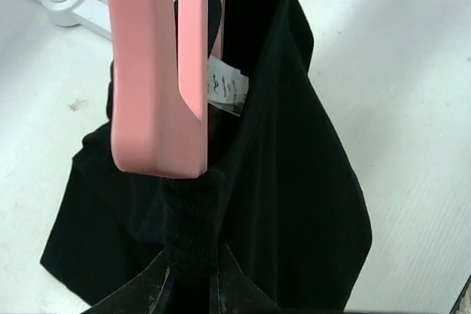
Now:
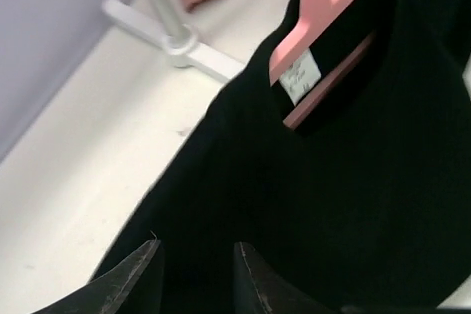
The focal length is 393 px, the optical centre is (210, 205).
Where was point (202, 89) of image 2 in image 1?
[94, 54]
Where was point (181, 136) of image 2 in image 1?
[74, 111]
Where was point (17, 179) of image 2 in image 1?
out of view
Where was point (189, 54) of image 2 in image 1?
[75, 10]
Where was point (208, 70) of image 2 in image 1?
[99, 30]
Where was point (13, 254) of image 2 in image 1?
out of view
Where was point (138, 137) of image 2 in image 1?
[20, 113]
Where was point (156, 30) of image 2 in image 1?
out of view
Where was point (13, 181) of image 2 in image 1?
out of view
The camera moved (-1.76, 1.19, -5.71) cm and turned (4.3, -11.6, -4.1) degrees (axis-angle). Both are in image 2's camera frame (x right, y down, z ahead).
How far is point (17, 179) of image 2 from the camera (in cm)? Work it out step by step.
In image 1: out of view, so can't triangulate
Depth ≈ 62.6 cm
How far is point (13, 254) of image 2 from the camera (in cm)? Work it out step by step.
In image 1: out of view, so can't triangulate
Depth ≈ 57.9 cm
